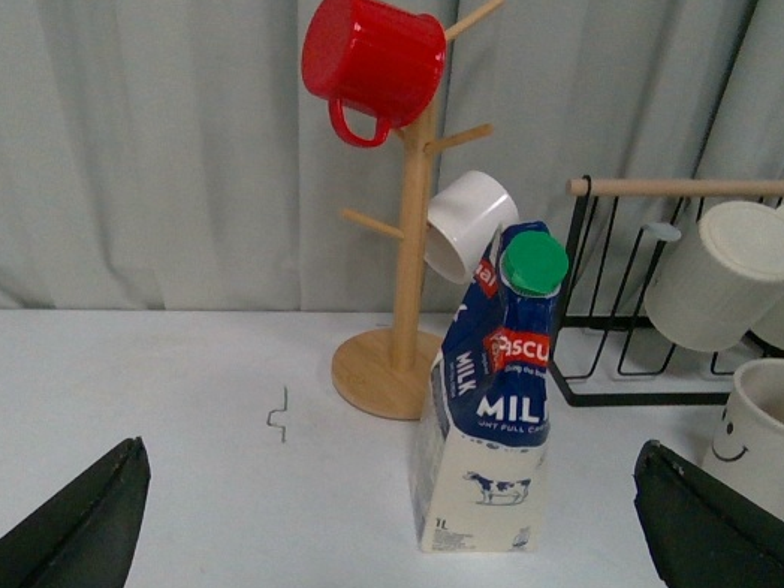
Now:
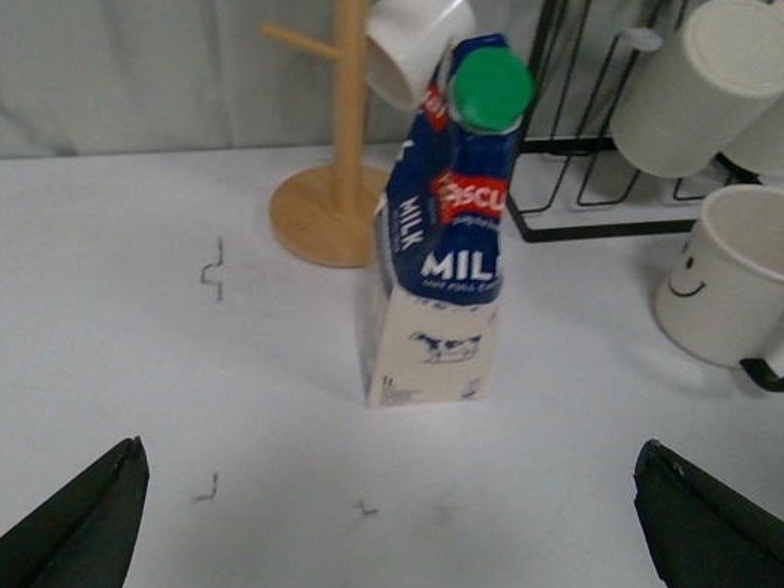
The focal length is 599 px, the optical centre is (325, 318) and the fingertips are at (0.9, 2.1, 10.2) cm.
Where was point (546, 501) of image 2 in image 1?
out of view
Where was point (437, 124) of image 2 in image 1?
[489, 291]
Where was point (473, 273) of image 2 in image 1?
[523, 416]
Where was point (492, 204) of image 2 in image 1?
[539, 355]
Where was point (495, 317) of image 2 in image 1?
[544, 463]
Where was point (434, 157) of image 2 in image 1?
[486, 317]
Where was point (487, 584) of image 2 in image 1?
out of view
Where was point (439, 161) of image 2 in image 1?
[490, 321]
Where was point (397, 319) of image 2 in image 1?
[452, 458]
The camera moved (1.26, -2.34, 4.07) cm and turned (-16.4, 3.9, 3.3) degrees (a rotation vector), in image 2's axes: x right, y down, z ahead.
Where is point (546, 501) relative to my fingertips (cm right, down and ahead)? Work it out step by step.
Same point in image 1: out of view, so can't triangulate
Estimated depth ≈ 32.9 cm
Right of the camera ≈ 12.2 cm
Down from the camera ≈ 10.2 cm
Offset = (right, down, depth) - fingertips = (12.2, 10.2, 32.9) - (0.9, 2.1, 10.2) = (11.3, 8.1, 22.7) cm
Is that point where the fingertips would close? no
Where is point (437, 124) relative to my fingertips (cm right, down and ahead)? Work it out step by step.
Same point in image 1: (489, 291)
Lens distortion: small
Corrected for the turn = (489, 291) rotated by (16.4, -3.9, -3.3) degrees = (447, 105)
Shift in y = 105 - 124 = -19 px
Pixels from centre = 105 - 318 = -213 px
Depth = (focal length · move down - pixels from centre · move ahead) / shift = (599 · (-2.34) - (-213) · 4.07) / (-19) = (-1401.66 - (-866.91)) / (-19) = -534.75 / (-19) = 28.1 cm
Right of the camera = (x - centre x) · depth / focal length = (437 - 325) · 28.1 / 599 = 5.3 cm
Down from the camera = (y - centre y) · depth / focal length = (124 - 318) · 28.1 / 599 = -9.1 cm
Offset = (right, down, depth) - fingertips = (5.3, -9.1, 28.1) - (0.9, 2.1, 10.2) = (4.4, -11.2, 17.9) cm
Is that point where the fingertips would close? no
